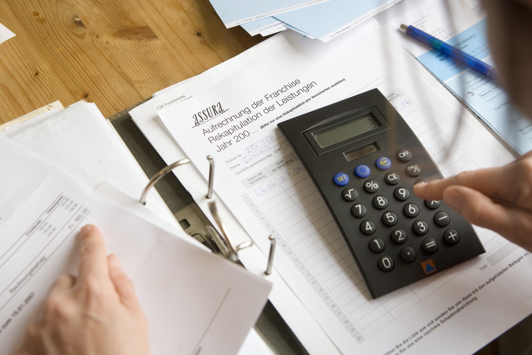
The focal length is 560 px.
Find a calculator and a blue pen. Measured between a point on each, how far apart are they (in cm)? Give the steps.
Calculator: pixel (380, 191), depth ≈ 47.2 cm
Blue pen: pixel (451, 51), depth ≈ 56.7 cm
Gap in the image plane ≈ 16.8 cm
Depth gap = 56.7 - 47.2 = 9.5 cm
Distance = √(gap in the image plane² + depth gap²) = √(16.8² + 9.5²) = 19.3 cm
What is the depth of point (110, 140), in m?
0.481
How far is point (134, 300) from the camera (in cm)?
40.0
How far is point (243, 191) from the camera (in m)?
0.489
